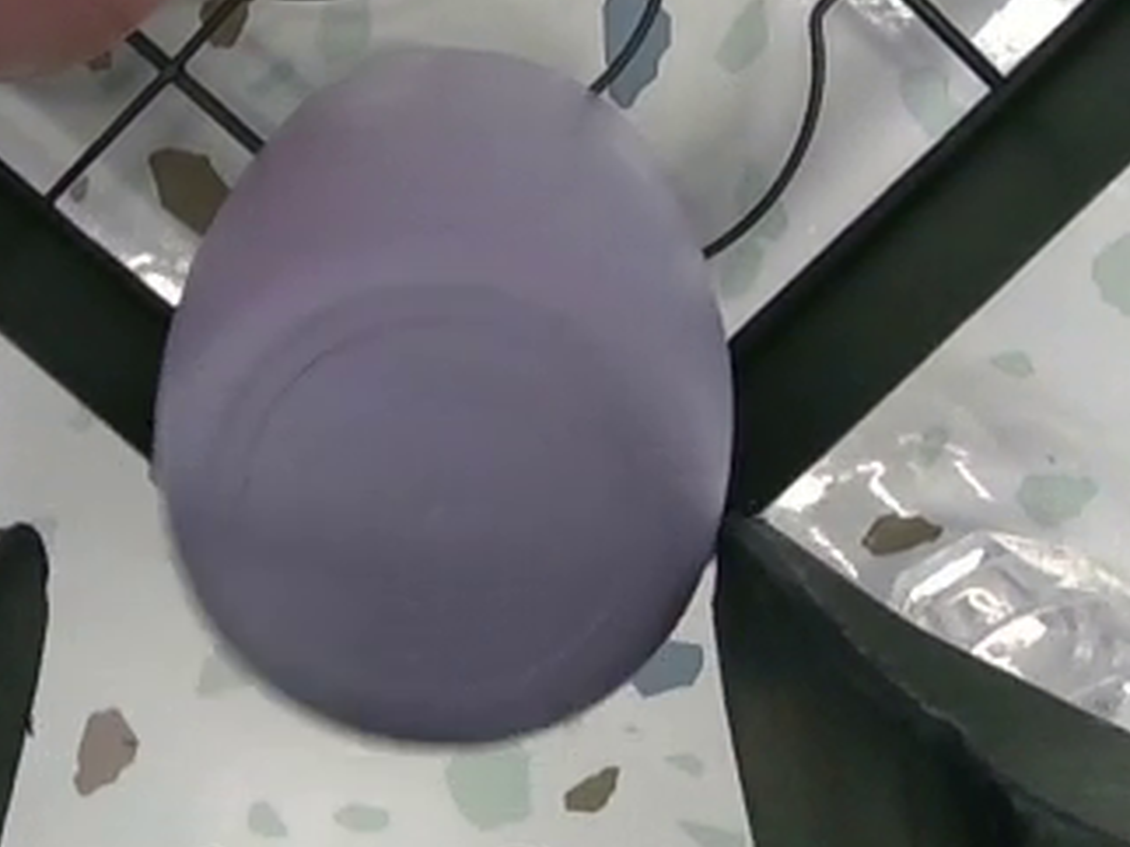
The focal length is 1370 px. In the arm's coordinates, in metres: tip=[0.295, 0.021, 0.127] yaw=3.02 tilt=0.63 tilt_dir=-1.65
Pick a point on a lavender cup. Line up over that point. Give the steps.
Lavender cup: at (446, 386)
Where the gripper would land: (384, 544)
Gap right in the image ≈ 0.007 m
Gap up in the image ≈ 0.023 m
Image right, in the arm's axes = (cos(yaw), sin(yaw)) = (cos(3.02), sin(3.02)) = (-0.993, 0.121)
Image up, in the arm's axes = (-sin(yaw), cos(yaw)) = (-0.121, -0.993)
Move = gap right × image right + gap up × image up = 0.007 × (-0.993, 0.121) + 0.023 × (-0.121, -0.993) = (-0.010, -0.022) m
Target = tip + move = (0.295, 0.021) + (-0.010, -0.022) = (0.285, -0.001) m
Length of the move = √((-0.010)² + (-0.022)²) = 0.024 m
Lined up before the move (within 0.02 m)? 0.024 ≥ 0.02, so no
